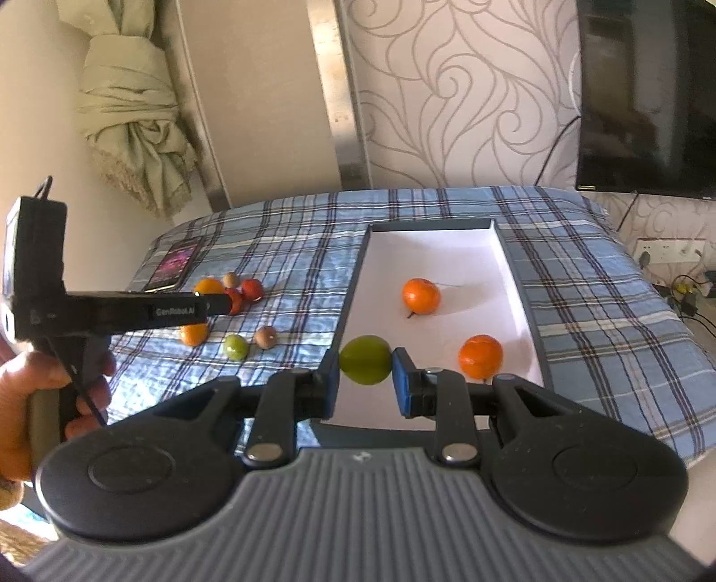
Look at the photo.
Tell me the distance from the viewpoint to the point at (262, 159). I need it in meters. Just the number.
0.669
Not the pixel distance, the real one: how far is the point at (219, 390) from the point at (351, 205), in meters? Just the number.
0.513
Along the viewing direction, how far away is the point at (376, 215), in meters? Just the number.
0.547
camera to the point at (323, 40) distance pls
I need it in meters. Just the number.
0.498
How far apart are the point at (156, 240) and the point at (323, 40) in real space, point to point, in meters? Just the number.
0.559
